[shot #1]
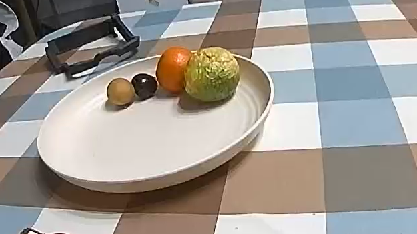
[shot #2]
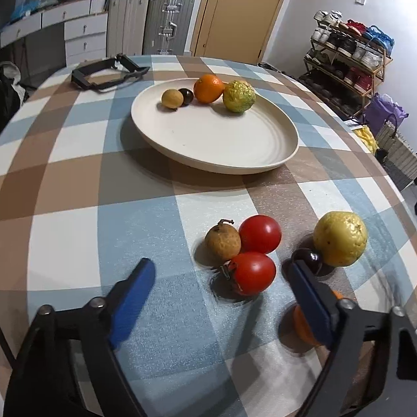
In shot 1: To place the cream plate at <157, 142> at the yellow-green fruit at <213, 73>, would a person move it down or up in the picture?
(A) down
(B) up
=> (B)
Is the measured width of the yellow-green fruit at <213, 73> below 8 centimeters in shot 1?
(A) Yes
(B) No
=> (A)
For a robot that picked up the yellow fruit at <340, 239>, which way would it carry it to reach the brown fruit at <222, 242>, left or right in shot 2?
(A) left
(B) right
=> (A)
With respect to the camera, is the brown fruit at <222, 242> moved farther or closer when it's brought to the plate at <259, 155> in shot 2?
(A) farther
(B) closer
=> (A)
